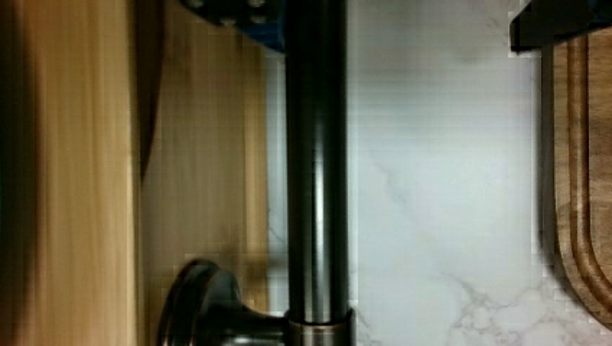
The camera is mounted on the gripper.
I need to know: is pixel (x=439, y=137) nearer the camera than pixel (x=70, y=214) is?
Nope.

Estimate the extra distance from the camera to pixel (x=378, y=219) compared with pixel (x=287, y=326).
82 mm.

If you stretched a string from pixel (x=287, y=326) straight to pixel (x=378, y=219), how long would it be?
96 mm.

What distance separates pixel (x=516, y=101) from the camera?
217 mm.

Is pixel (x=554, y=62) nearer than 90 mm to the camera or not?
Nope.

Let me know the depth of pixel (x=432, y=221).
228 mm.

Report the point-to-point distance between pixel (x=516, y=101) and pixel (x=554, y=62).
24 mm.

